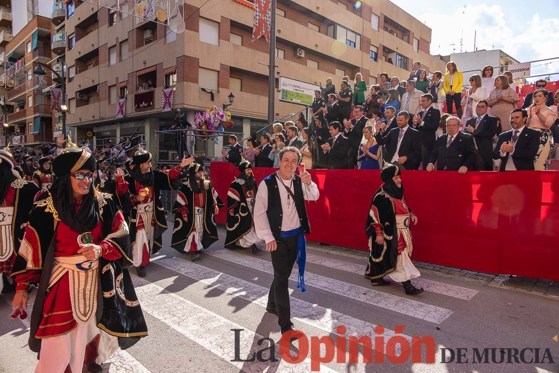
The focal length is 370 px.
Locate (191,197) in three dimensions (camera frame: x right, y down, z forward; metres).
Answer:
(-1.82, 0.24, 7.64)

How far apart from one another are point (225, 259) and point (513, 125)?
5930mm

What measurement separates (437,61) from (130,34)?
3527 centimetres

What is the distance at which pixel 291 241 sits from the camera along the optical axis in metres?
4.32

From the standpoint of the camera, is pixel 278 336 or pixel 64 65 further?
pixel 64 65

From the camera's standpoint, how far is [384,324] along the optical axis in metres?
4.35

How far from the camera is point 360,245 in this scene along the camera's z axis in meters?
7.77

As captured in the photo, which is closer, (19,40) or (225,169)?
(225,169)

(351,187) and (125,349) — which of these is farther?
(351,187)

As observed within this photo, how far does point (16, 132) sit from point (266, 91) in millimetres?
42698

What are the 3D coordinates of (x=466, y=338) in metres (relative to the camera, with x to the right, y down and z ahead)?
(2.01, 1.64, 3.95)

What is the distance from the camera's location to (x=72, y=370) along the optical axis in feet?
9.84

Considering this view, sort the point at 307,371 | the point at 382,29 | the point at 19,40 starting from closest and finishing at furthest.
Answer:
1. the point at 307,371
2. the point at 382,29
3. the point at 19,40

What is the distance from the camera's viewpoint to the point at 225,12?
23812 millimetres

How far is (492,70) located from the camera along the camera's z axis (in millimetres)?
9594

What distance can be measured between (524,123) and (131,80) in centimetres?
2577

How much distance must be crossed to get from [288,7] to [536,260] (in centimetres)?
2680

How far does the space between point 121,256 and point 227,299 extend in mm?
2312

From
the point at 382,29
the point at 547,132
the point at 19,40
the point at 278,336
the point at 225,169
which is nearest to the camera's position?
the point at 278,336

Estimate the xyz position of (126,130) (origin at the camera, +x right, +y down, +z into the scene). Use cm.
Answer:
(-1186, -430, 2841)

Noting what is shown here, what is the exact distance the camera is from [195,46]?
22.4 m

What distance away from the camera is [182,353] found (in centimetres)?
371

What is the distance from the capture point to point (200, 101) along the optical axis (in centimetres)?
2286
